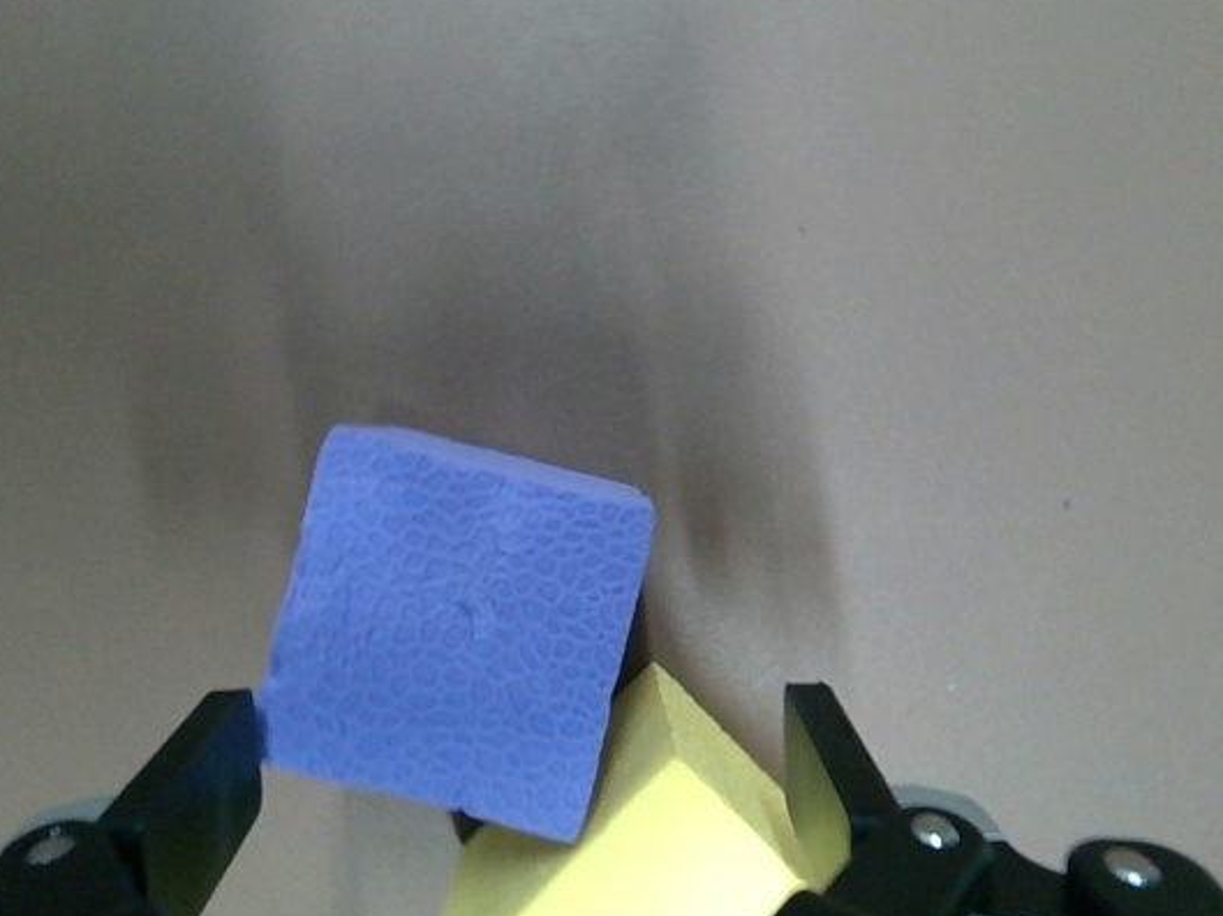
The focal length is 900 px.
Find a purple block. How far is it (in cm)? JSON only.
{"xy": [454, 621], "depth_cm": 14.9}
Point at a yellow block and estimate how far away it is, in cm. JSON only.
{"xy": [685, 845], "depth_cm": 14.8}
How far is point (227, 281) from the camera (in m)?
0.216
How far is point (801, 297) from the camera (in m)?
0.215
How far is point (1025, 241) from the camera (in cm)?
21.5
